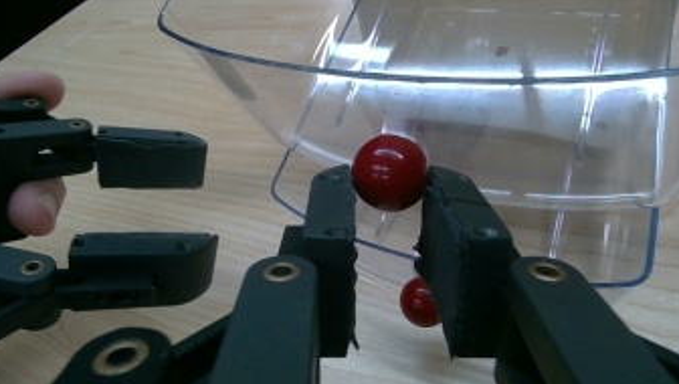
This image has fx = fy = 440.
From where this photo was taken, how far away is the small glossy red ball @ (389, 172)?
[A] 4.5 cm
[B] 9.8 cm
[B]
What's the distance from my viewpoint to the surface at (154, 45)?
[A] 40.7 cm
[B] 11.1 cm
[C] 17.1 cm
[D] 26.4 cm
[A]
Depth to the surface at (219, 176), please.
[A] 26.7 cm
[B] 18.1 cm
[A]
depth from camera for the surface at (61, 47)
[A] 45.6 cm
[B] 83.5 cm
[A]
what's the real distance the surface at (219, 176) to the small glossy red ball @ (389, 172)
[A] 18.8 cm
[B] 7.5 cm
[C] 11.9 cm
[A]
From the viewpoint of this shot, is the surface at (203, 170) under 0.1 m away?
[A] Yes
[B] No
[B]
